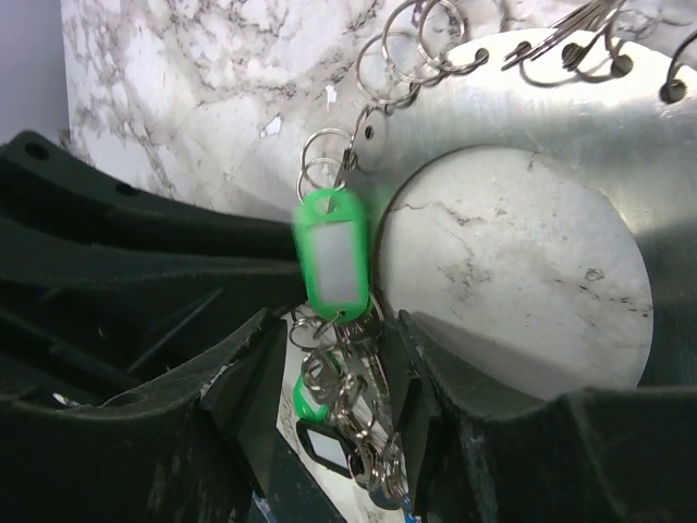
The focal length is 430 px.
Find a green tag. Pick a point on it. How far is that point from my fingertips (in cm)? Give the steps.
Where the fingertips would meet: at (335, 320), depth ≈ 14.9 cm
Green tag: at (330, 236), depth ≈ 14.4 cm
Forward = object depth - fingertip depth = 14.4 - 14.9 = -0.5 cm
Right of the fingertips ≈ -0.1 cm
Down from the fingertips ≈ -2.9 cm
Total distance = √(forward² + right² + down²) = √((-0.5)² + (-0.1)² + (-2.9)²) = 2.9 cm
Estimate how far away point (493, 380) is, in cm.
8.5
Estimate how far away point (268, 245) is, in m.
0.177
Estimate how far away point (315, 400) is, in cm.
19.7
